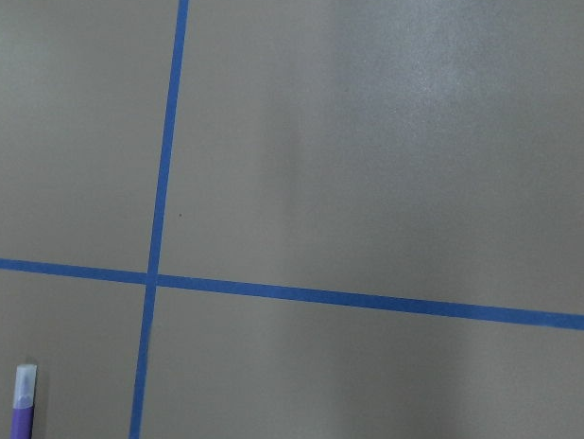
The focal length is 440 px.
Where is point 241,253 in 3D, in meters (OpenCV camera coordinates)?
(-0.042, 0.028, 0.361)

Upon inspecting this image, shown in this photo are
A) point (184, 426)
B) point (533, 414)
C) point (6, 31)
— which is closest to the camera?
point (533, 414)

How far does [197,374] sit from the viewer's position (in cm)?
36.0

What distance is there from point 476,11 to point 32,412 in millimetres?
507

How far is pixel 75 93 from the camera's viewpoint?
41.8 centimetres

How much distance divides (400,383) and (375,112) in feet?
0.681

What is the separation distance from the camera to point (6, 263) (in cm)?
41.9

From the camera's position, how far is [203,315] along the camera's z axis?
364mm

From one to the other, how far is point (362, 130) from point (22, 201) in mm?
331

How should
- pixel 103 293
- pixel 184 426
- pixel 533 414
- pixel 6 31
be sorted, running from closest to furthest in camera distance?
pixel 533 414 → pixel 184 426 → pixel 103 293 → pixel 6 31

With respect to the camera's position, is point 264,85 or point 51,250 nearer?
point 264,85

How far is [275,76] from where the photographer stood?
369 mm

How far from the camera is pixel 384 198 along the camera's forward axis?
33.7 centimetres

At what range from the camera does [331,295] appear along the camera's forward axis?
0.340m

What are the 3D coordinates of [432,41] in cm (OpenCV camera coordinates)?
(10.9, -13.9, 33.9)

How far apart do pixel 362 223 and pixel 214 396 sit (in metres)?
0.184

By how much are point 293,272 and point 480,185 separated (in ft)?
0.511

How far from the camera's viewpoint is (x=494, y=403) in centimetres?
30.5

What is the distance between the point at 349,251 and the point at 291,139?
10.3 centimetres

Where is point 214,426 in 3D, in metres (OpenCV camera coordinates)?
(-0.062, 0.167, 0.352)

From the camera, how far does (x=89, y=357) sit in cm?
38.7

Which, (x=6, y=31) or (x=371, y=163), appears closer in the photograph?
(x=371, y=163)

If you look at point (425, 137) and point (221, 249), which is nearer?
point (425, 137)
